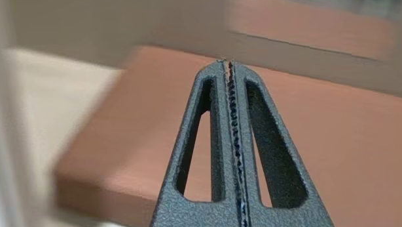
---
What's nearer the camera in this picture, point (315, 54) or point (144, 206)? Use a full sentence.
Comparing point (315, 54) and point (144, 206), the smaller distance from the camera belongs to point (144, 206).
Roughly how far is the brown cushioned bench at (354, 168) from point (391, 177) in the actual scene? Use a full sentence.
Measured point to point, the brown cushioned bench at (354, 168) and point (391, 177) are 60 mm apart.
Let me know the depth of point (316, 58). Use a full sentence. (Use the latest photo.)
Along the camera's viewing axis, point (316, 58) is 921 mm out.
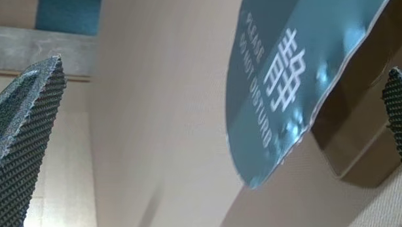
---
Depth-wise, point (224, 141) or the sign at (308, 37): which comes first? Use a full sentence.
When point (224, 141) and the sign at (308, 37) are compared by distance to the camera, the closer is the sign at (308, 37).
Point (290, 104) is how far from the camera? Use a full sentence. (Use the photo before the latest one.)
Looking through the camera, point (290, 104) is about 846 mm away.
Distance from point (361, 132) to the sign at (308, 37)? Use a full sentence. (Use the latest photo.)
The actual distance between the sign at (308, 37) and point (361, 132) is close to 61 mm.
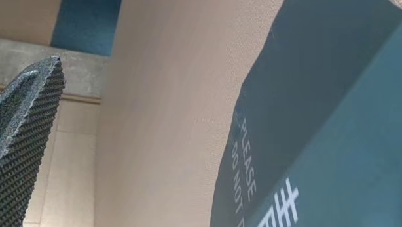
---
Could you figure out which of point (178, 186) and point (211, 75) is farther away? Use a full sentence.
In this photo, of point (178, 186) and point (211, 75), the more distant one is point (178, 186).
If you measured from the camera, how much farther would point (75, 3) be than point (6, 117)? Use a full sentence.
From the viewpoint, point (75, 3) is farther than point (6, 117) by approximately 1565 mm.
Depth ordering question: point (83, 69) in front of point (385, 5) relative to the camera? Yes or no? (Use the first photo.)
no
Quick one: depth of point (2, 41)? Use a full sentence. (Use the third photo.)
Point (2, 41) appears at a camera distance of 1373 mm.
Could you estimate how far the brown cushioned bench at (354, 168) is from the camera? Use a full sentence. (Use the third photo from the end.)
Measured from the camera, the brown cushioned bench at (354, 168) is 721 mm away.
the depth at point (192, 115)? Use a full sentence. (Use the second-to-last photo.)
In camera coordinates, point (192, 115) has a depth of 419 mm.
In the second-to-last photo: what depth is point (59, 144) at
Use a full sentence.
Point (59, 144) is at a depth of 1146 mm.
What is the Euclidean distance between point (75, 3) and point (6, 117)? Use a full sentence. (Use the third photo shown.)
The straight-line distance between point (75, 3) and point (6, 117) is 1688 mm.
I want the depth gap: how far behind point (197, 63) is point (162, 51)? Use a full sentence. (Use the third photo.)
From the camera, point (162, 51) is more distant than point (197, 63) by 141 mm.
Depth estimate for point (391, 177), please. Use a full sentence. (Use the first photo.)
The camera depth at point (391, 177) is 714 mm.
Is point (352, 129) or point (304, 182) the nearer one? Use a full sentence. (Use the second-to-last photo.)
Between point (352, 129) and point (304, 182), the one more in the foreground is point (352, 129).
